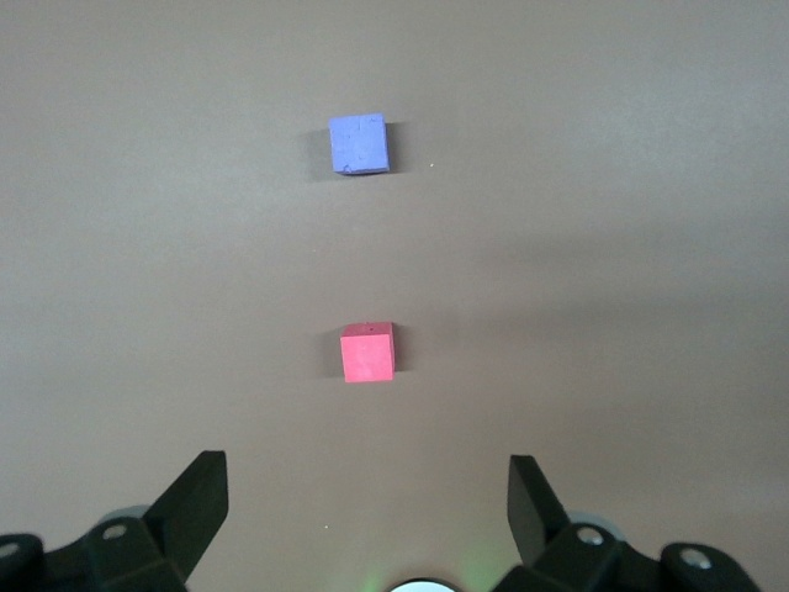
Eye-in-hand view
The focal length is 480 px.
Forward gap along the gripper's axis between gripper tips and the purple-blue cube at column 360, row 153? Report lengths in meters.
0.392
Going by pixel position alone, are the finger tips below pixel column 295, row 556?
no
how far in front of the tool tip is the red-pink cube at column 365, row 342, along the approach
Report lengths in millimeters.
415
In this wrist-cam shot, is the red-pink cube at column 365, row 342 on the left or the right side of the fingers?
left
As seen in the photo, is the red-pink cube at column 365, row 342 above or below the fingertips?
above
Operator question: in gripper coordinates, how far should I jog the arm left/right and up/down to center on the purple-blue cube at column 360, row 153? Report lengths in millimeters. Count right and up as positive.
(-33, 195)
